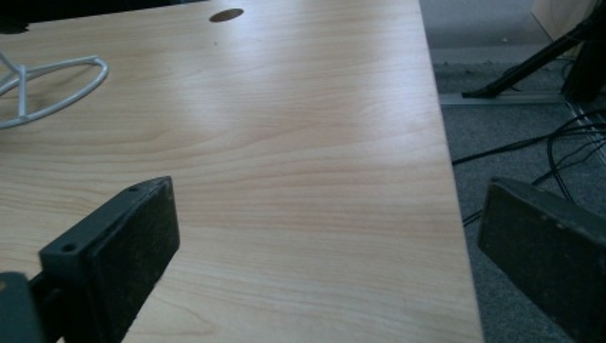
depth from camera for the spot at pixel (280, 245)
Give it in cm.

15.3 centimeters.

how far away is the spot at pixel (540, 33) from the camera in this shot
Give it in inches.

61.2 inches.

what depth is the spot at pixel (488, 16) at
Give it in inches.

70.6 inches.

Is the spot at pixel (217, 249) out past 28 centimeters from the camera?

No.

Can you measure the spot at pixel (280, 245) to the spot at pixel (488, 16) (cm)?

218.2 centimeters.

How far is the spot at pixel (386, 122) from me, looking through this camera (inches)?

8.1 inches.

